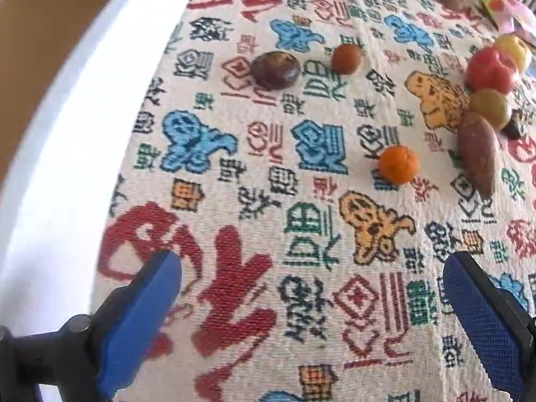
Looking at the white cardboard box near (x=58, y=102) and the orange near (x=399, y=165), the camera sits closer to the white cardboard box.
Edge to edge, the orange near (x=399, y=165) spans 3.4 cm.
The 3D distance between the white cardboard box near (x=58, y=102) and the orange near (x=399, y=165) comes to 23.3 cm.
